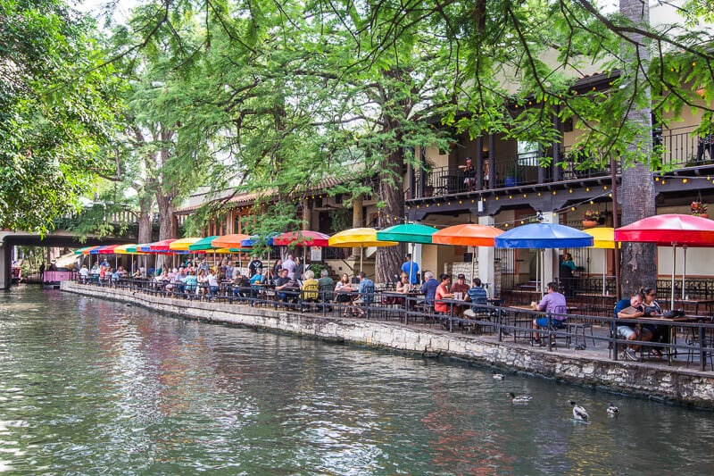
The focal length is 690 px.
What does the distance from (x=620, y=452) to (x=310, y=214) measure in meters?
27.8

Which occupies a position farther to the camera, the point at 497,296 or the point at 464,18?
the point at 497,296

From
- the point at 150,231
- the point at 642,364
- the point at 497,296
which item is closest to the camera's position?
the point at 642,364

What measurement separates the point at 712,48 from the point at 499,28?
165 centimetres

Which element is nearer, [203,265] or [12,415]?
[12,415]

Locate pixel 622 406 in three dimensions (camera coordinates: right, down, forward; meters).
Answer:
(3.75, 2.38, 9.69)

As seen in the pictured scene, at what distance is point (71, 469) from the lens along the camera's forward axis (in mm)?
6875

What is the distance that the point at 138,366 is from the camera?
42.8 ft

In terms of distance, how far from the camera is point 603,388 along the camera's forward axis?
1061 cm

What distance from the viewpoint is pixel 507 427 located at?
28.4 ft

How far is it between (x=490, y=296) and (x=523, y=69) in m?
15.2

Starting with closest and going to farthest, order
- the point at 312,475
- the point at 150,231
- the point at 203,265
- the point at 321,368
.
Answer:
the point at 312,475, the point at 321,368, the point at 203,265, the point at 150,231

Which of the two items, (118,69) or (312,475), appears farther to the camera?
(312,475)

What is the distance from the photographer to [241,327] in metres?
20.6

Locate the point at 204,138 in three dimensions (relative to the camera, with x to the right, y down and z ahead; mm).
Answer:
(-5026, -3272, 22672)

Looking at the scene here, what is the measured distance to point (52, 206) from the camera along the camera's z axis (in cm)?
1586

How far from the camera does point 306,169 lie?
20.0 metres

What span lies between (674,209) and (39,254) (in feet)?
208

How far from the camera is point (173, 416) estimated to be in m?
9.06

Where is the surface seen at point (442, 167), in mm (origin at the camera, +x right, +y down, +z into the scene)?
(3015, -2494, 24281)

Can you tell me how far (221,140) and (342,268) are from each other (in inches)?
325

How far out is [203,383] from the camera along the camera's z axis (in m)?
11.4

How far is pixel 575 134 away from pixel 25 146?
15.0m
